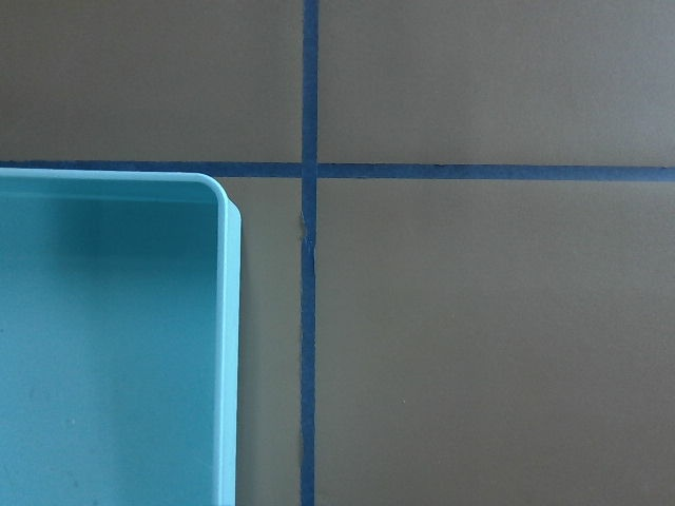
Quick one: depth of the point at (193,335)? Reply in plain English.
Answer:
0.331 m from the camera.
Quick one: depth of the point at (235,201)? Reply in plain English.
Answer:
0.332 m, roughly.
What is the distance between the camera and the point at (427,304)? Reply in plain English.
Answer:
0.341 m or so.
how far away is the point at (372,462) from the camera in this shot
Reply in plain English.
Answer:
The camera is 0.345 m from the point at (372,462).
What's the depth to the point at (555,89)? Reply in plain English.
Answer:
The camera is 0.336 m from the point at (555,89).
